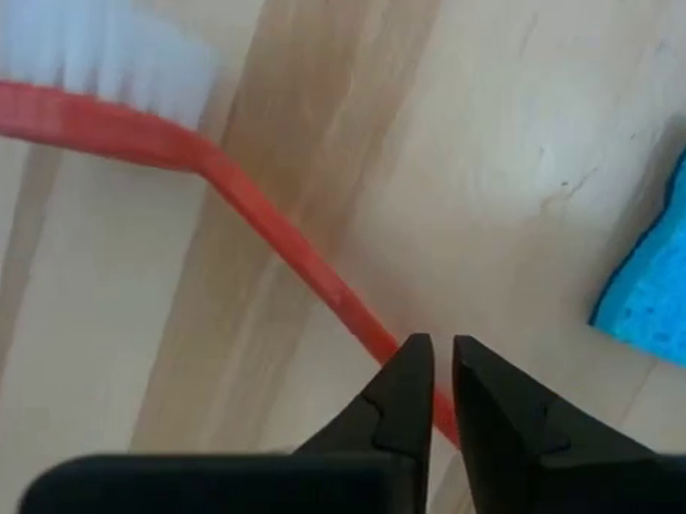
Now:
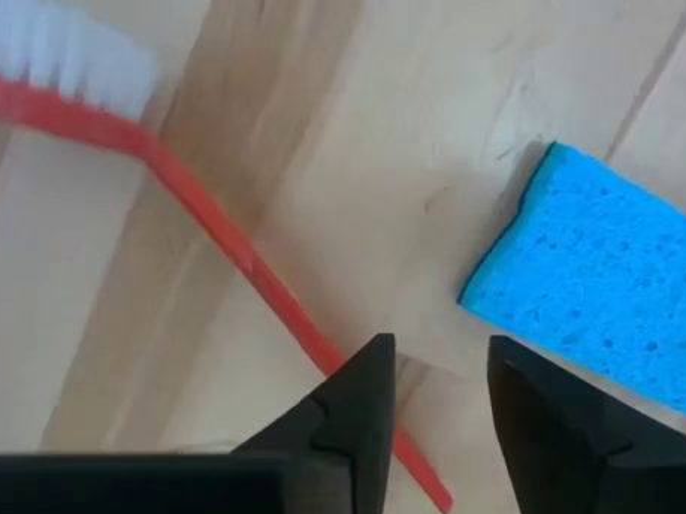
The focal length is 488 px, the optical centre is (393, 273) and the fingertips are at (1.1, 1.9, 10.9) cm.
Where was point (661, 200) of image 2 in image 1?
out of view
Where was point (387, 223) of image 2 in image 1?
[495, 232]
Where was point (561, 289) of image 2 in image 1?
out of view
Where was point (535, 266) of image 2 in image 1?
out of view
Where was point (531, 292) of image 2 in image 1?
out of view
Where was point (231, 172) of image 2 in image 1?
[305, 182]
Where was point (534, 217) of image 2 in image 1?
out of view
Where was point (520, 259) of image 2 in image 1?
[676, 263]
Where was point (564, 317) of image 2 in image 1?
out of view
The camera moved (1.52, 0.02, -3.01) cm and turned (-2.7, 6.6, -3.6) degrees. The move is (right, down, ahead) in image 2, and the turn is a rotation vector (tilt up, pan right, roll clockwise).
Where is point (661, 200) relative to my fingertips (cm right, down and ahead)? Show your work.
In image 1: out of view, so can't triangulate
Estimated depth ≈ 16.0 cm
Right of the camera = (x − centre x) × depth / focal length = (661 − 393) × 16.0 / 488 = 8.8 cm
Down from the camera = (y − centre y) × depth / focal length = (200 − 273) × 16.0 / 488 = -2.4 cm
From the fingertips = (right, down, depth) − fingertips = (8.8, -2.4, 16.0) − (1.1, 1.9, 10.9) = (7.7, -4.3, 5.1) cm
Would the fingertips close on that exact spot? no
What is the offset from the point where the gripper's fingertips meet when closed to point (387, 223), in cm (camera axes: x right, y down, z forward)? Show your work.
In image 1: (495, 232)
Lens distortion: small
Without the rotation = (495, 232) rotated by (2.7, -6.6, 3.6) degrees = (441, 214)
Shift in x = 441 − 387 = 54 px
Pixels from centre = 441 − 393 = 48 px
Depth = (focal length × move right − pixels from centre × move ahead) / shift = (488 × 1.52 − 48 × (-3.01)) / 54 = (741.76 − (-144.48)) / 54 = 886.24 / 54 = 16.4 cm
Right of the camera = (x − centre x) × depth / focal length = (387 − 393) × 16.4 / 488 = -0.2 cm
Down from the camera = (y − centre y) × depth / focal length = (223 − 273) × 16.4 / 488 = -1.7 cm
From the fingertips = (right, down, depth) − fingertips = (-0.2, -1.7, 16.4) − (1.1, 1.9, 10.9) = (-1.3, -3.6, 5.5) cm
Would the fingertips close on that exact spot? no
